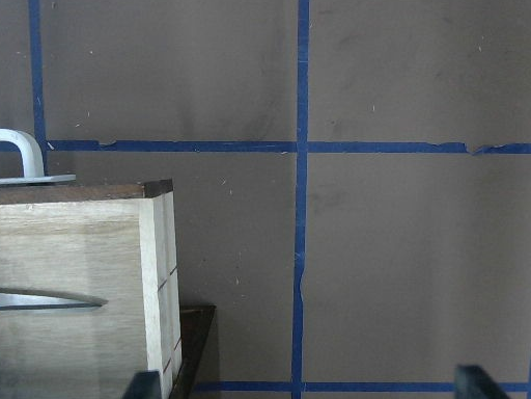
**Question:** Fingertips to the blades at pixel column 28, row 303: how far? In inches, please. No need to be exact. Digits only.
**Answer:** 10

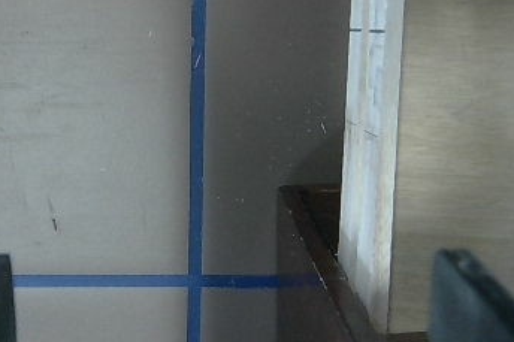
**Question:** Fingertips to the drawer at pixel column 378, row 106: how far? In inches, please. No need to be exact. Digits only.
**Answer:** 7

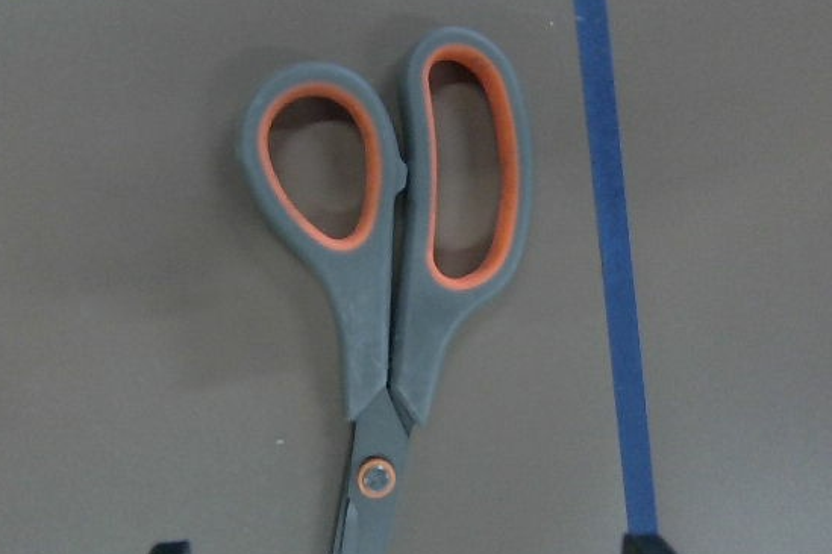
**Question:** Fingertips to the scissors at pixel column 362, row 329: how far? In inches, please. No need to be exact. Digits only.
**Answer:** 2

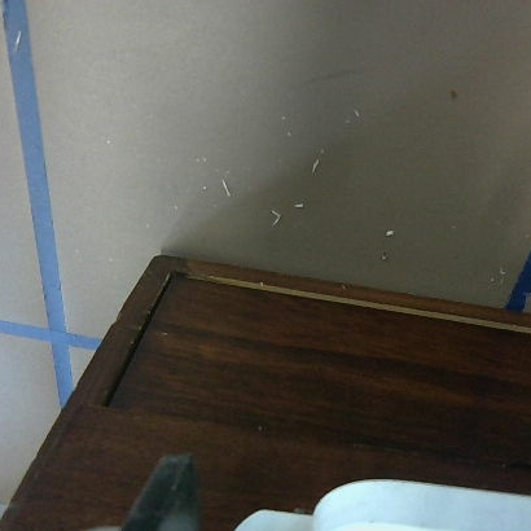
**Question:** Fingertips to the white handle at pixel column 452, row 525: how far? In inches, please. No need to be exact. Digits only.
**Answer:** 1

